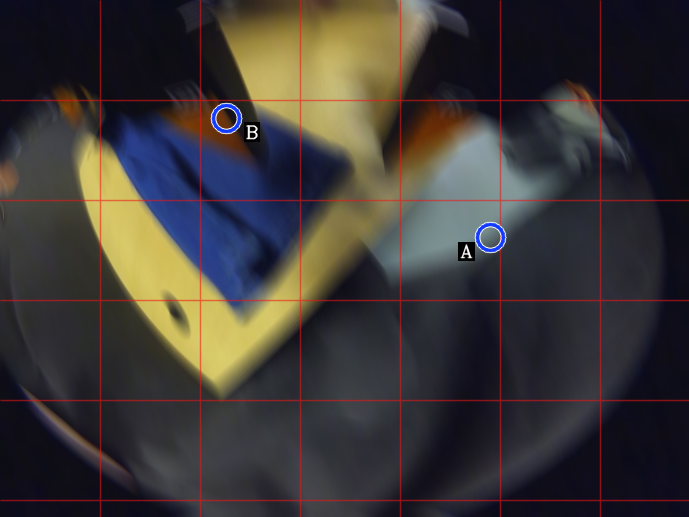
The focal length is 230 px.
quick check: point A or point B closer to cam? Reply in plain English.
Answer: Point B sits closer.
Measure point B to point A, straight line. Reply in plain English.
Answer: Around 966 millimeters.
